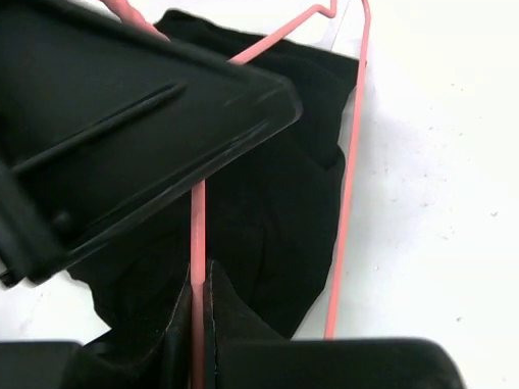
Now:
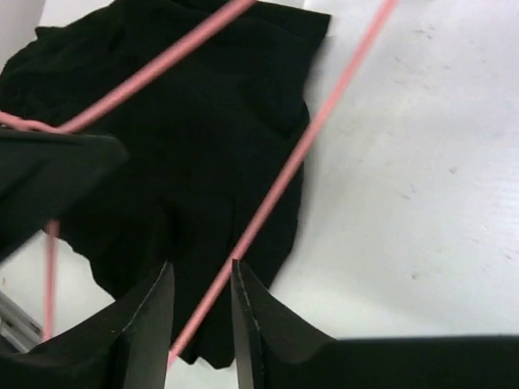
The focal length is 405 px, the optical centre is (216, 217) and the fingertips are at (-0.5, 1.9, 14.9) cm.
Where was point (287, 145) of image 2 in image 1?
[328, 179]
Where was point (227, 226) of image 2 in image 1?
[258, 257]
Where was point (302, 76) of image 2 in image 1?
[339, 115]
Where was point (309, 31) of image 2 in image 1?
[346, 73]
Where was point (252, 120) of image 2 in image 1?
[294, 152]
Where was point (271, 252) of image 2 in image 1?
[304, 286]
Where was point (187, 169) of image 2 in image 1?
[213, 198]
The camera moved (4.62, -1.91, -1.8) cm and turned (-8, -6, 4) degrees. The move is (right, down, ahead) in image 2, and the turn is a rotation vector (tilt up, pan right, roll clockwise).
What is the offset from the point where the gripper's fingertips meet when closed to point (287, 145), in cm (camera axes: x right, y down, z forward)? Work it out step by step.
In image 1: (328, 179)
Lens distortion: small
Without the rotation = (328, 179) rotated by (8, 6, -4) degrees = (374, 109)
Parallax in x = 374 - 287 = 87 px
Pixels from centre = 374 - 216 = 158 px
Depth = (focal length * move right - pixels from centre * move ahead) / parallax = (405 * 4.62 - 158 * (-1.8)) / 87 = (1871.1 - (-284.4)) / 87 = 2155.5 / 87 = 24.8 cm
Right of the camera = (x - centre x) * depth / focal length = (287 - 216) * 24.8 / 405 = 4.3 cm
Down from the camera = (y - centre y) * depth / focal length = (145 - 217) * 24.8 / 405 = -4.4 cm
From the fingertips = (right, down, depth) - fingertips = (4.3, -4.4, 24.8) - (-0.5, 1.9, 14.9) = (4.8, -6.3, 9.9) cm
Between the fingers? no
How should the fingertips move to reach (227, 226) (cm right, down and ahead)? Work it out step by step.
In image 1: (258, 257)
Lens distortion: small
Without the rotation = (258, 257) rotated by (8, 6, -4) degrees = (302, 196)
Parallax in x = 302 - 227 = 75 px
Pixels from centre = 302 - 216 = 86 px
Depth = (focal length * move right - pixels from centre * move ahead) / parallax = (405 * 4.62 - 86 * (-1.8)) / 75 = (1871.1 - (-154.8)) / 75 = 2025.9 / 75 = 27.0 cm
Right of the camera = (x - centre x) * depth / focal length = (227 - 216) * 27.0 / 405 = 0.7 cm
Down from the camera = (y - centre y) * depth / focal length = (226 - 217) * 27.0 / 405 = 0.6 cm
From the fingertips = (right, down, depth) - fingertips = (0.7, 0.6, 27.0) - (-0.5, 1.9, 14.9) = (1.2, -1.3, 12.1) cm
Between the fingers? no
